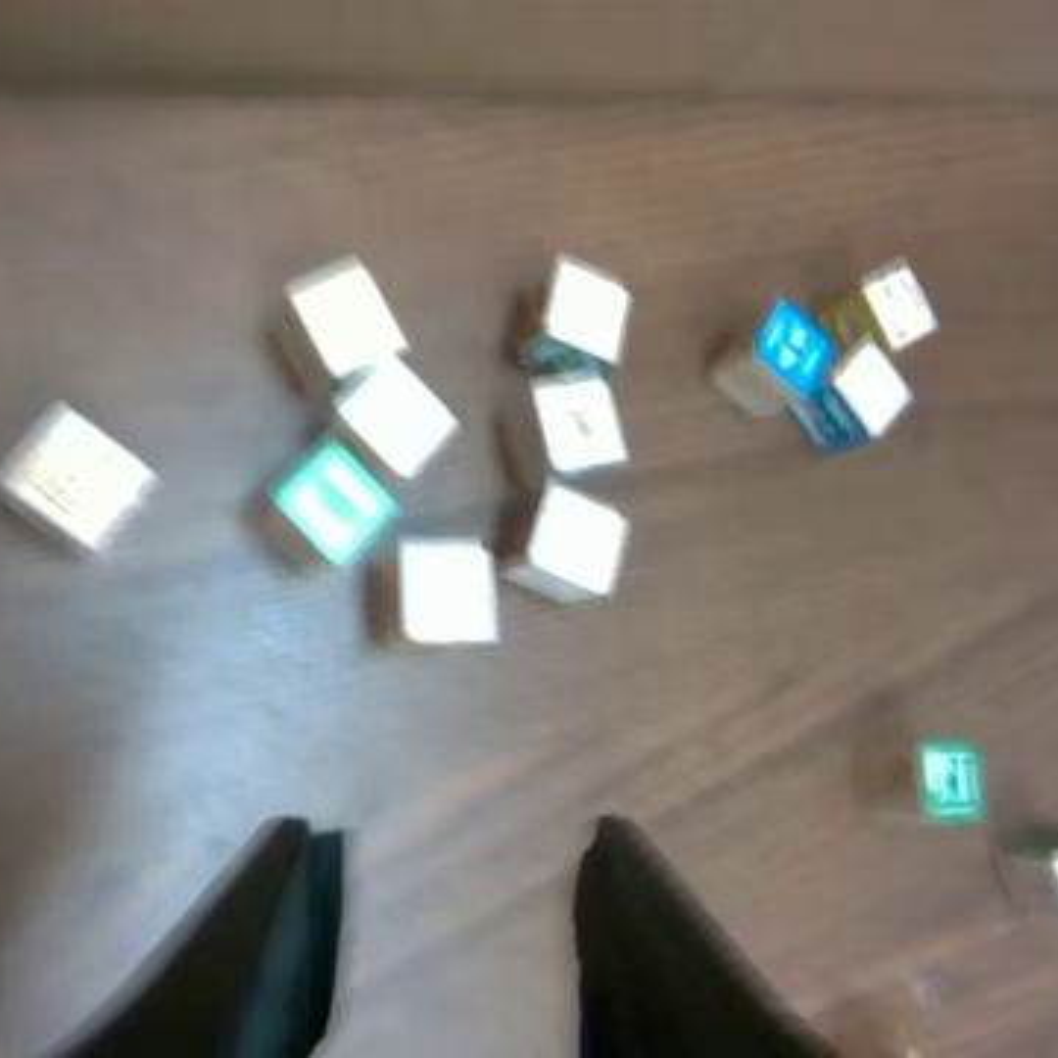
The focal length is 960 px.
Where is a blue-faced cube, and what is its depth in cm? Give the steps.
Location: (771, 368)
Edges: (739, 403), (816, 326)
Apparent size = √((816 - 739)² + (403 - 326)²) = 109 px
True size ≈ 4.1 cm
Depth = focal length · true size / apparent size = 960 · 4.1 / 109 = 36.1 cm
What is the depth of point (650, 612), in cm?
37.1
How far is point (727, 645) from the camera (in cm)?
38.1
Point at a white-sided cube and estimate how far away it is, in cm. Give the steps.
Location: (74, 480)
Edges: (22, 441), (122, 518)
Apparent size = √((122 - 22)² + (518 - 441)²) = 126 px
True size ≈ 3.5 cm
Depth = focal length · true size / apparent size = 960 · 3.5 / 126 = 26.7 cm
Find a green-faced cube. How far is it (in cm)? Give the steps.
Location: (327, 501)
Edges: (285, 553), (368, 470)
Apparent size = √((368 - 285)² + (553 - 470)²) = 117 px
True size ≈ 3.8 cm
Depth = focal length · true size / apparent size = 960 · 3.8 / 117 = 31.2 cm
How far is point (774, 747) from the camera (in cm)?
38.3
